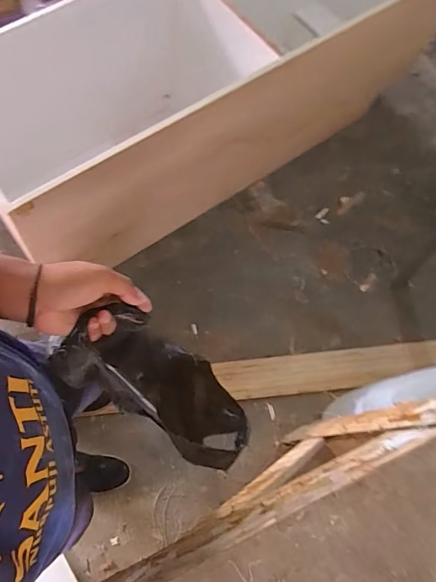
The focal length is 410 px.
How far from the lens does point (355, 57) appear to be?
1464mm

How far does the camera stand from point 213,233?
1573mm

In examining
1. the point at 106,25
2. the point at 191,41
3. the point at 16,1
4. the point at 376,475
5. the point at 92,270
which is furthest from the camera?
the point at 16,1

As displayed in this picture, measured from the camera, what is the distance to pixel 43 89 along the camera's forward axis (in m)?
1.360

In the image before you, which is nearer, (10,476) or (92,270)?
(10,476)

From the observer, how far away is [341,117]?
1.740 meters

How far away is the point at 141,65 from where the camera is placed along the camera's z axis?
143.7 centimetres

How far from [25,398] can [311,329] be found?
1308 mm

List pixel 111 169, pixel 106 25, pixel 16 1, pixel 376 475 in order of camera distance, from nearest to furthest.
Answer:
pixel 376 475, pixel 111 169, pixel 106 25, pixel 16 1

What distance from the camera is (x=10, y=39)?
3.904ft

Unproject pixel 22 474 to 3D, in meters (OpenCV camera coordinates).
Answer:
(-0.154, 0.144, 0.292)

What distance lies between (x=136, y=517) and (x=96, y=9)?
1.510 meters

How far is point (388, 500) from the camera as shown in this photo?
54.8cm

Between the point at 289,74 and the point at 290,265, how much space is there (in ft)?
2.075

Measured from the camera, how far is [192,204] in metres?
1.508

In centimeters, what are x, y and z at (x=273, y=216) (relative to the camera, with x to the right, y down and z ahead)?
(19.0, -27.8, 169.1)

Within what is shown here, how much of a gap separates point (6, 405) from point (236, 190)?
4.894ft

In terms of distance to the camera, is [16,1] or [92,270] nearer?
[92,270]

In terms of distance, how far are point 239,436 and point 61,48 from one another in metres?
1.286

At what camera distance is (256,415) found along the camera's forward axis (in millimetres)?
1374

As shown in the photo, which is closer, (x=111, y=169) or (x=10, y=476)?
(x=10, y=476)

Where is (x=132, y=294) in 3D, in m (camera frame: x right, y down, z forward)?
(-0.094, 0.006, 0.424)

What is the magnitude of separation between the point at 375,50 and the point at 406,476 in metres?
1.411
